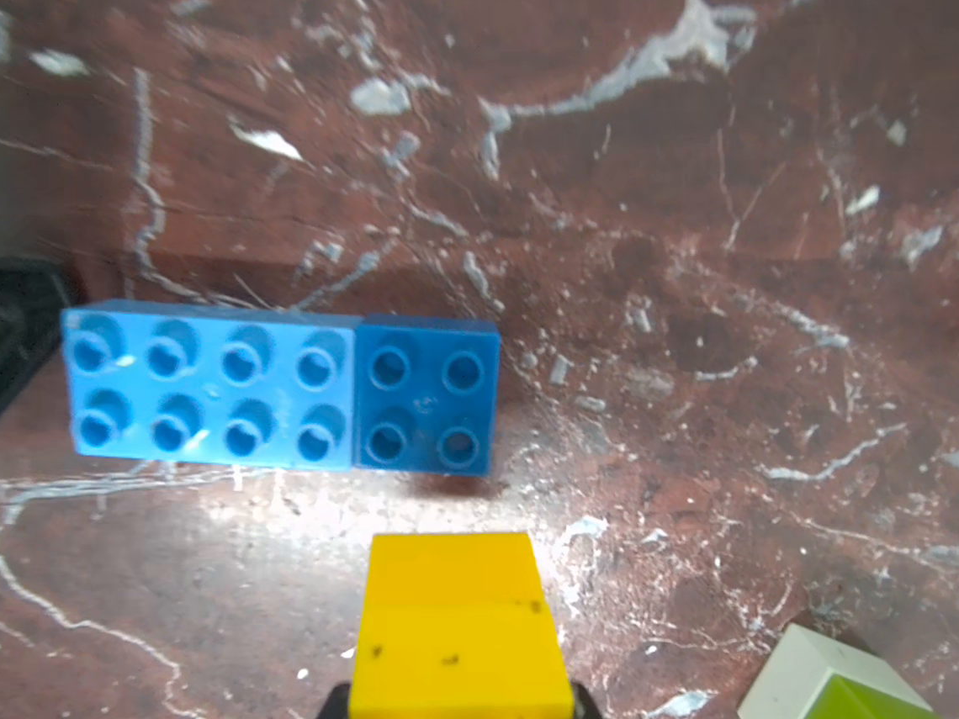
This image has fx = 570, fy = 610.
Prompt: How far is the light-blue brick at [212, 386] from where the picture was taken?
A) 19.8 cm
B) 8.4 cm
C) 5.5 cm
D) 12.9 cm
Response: D) 12.9 cm

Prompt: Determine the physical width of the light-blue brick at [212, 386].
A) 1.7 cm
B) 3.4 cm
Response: B) 3.4 cm

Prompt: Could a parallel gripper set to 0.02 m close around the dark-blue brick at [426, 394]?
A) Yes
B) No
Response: B) No

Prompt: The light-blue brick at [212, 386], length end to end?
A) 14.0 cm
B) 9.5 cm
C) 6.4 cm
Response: C) 6.4 cm

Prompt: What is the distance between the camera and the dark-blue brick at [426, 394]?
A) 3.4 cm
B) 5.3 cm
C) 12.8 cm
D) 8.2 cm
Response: C) 12.8 cm

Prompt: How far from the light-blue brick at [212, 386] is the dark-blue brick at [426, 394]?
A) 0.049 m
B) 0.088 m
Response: A) 0.049 m

